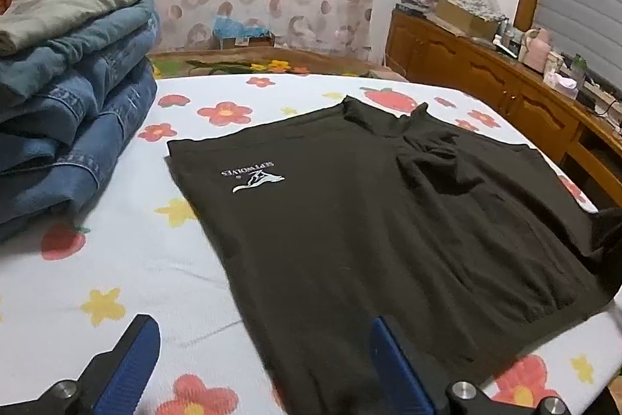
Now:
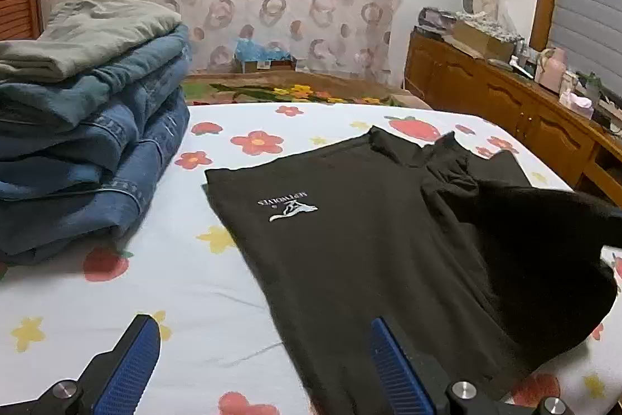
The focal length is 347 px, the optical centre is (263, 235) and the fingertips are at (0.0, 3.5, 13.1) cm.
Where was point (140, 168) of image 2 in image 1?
[98, 140]
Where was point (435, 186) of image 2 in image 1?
[411, 156]
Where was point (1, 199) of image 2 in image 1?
out of view
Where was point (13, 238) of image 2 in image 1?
out of view
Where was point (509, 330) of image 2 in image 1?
[491, 309]
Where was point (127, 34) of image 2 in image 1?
[87, 5]
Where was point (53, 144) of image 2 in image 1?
[7, 118]
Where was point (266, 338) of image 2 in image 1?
[225, 315]
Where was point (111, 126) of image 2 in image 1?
[67, 97]
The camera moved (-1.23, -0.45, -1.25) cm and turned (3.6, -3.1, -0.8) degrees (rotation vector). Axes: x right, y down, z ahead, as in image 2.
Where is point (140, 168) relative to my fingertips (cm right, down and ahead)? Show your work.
Match in image 1: (98, 140)
Lens distortion: too large to triangulate
Depth ≈ 23.3 cm
Right of the camera ≈ -8.8 cm
Down from the camera ≈ -4.8 cm
From the fingertips = (right, down, depth) − fingertips = (-8.8, -4.8, 23.3) − (0.0, 3.5, 13.1) = (-8.8, -8.3, 10.2) cm
Between the fingers? no
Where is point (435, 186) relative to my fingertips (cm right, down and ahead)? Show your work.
Match in image 1: (411, 156)
Lens distortion: too large to triangulate
Depth ≈ 26.7 cm
Right of the camera ≈ 14.6 cm
Down from the camera ≈ -4.2 cm
From the fingertips = (right, down, depth) − fingertips = (14.6, -4.2, 26.7) − (0.0, 3.5, 13.1) = (14.6, -7.7, 13.6) cm
Between the fingers? no
